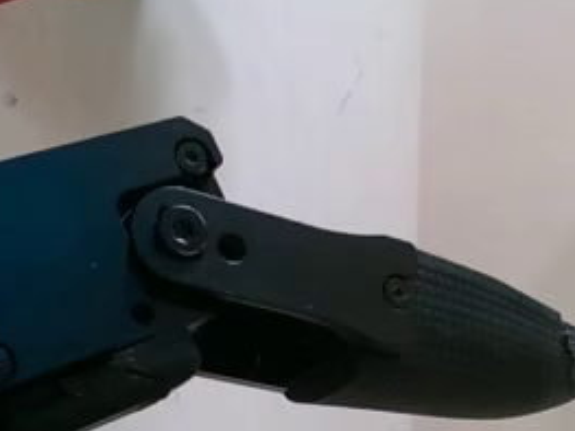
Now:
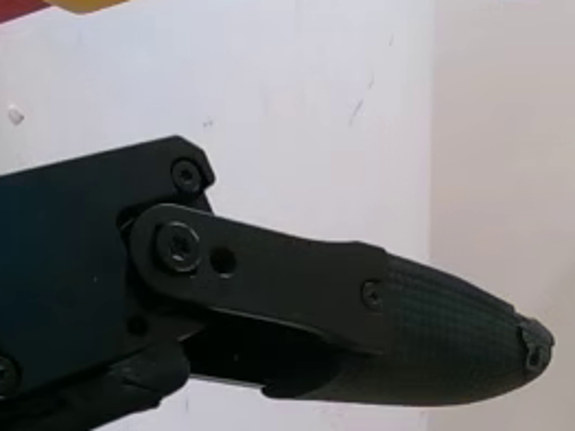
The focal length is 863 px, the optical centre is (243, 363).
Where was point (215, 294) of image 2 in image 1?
[223, 281]
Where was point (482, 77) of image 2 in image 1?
[470, 68]
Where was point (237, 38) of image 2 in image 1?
[229, 24]
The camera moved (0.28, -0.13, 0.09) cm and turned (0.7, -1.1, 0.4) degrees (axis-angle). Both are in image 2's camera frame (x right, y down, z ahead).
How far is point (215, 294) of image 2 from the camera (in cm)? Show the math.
Match in image 1: (223, 281)
Lens distortion: small
With the camera's turn undone = (223, 281) rotated by (-0.7, 1.1, -0.4) degrees = (239, 292)
Disparity in x = 239 - 215 = 24 px
Pixels from centre = 239 - 243 = -4 px
Depth = (focal length * move right - pixels from centre * move ahead) / disparity = (863 * 0.28 - (-4) * 0.09) / 24 = (241.64 - (-0.36)) / 24 = 242 / 24 = 10.1 cm
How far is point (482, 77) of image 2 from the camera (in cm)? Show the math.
Match in image 1: (470, 68)
Lens distortion: small
With the camera's turn undone = (470, 68) rotated by (-0.7, 1.1, -0.4) degrees = (485, 77)
Disparity in x = 485 - 482 = 3 px, too small to triangulate
Depth ~ 84.6 cm
